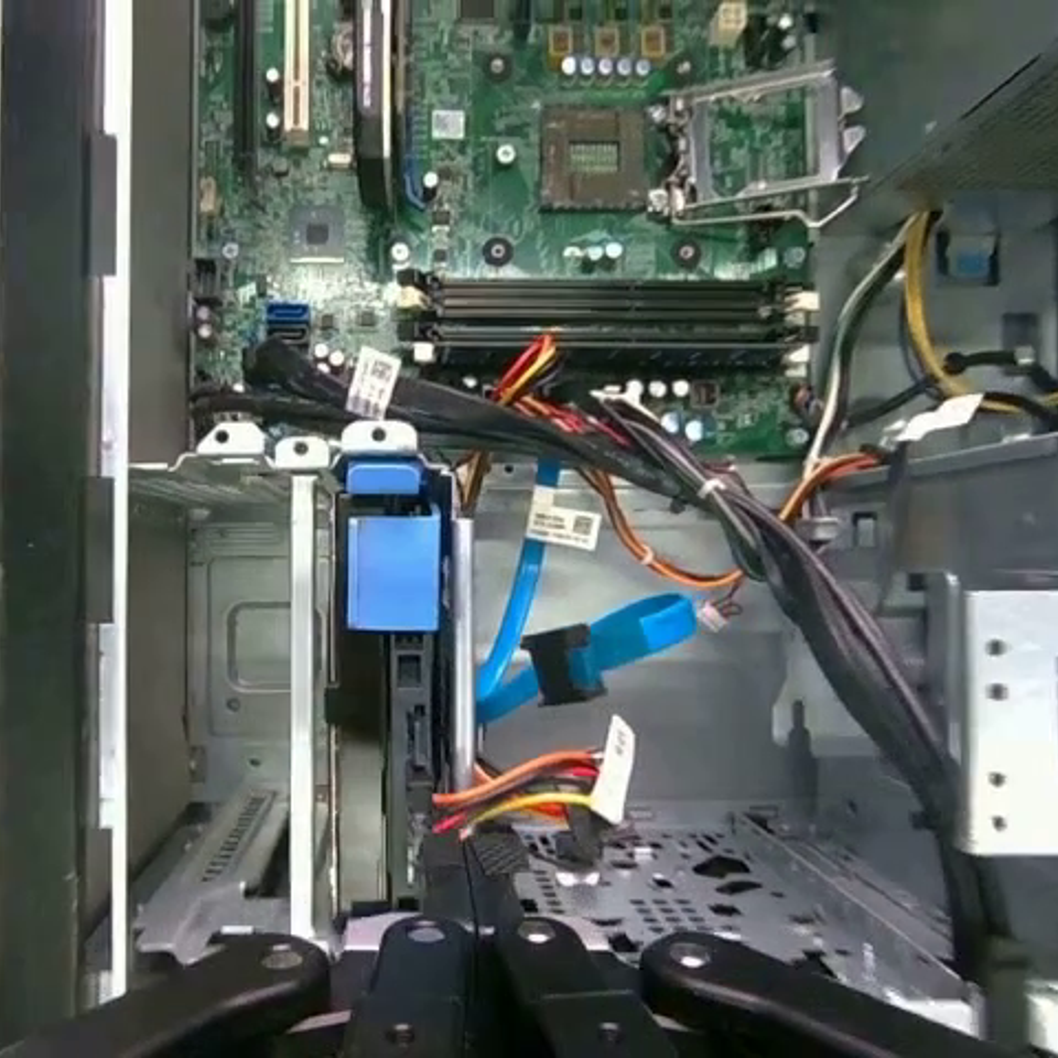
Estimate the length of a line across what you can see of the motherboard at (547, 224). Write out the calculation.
True size ≈ 24.4 cm
Endpoints: (198, 218), (810, 229)
Size in pixels = √((810 − 198)² + (229 − 218)²) = 612 px
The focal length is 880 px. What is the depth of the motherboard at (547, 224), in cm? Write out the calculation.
Depth = focal length × true size / size in pixels = 880 × 24.4 / 612 = 35.1 cm
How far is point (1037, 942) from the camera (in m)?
0.223
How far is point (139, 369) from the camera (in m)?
0.250
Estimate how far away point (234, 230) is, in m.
0.346
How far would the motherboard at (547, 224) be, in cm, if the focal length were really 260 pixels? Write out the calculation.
Depth = focal length × true size / size in pixels = 260 × 24.4 / 612 = 10.4 cm
